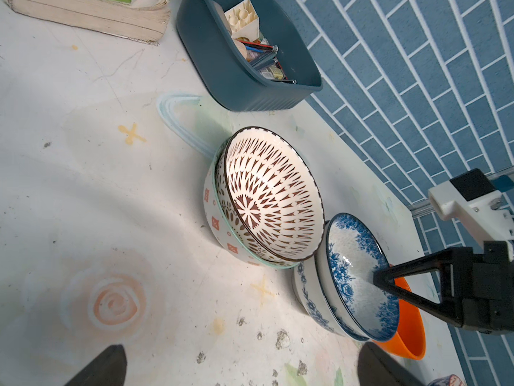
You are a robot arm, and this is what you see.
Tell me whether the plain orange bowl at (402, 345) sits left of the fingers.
No
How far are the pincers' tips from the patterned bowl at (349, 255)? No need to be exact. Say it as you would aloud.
Twenty-four centimetres
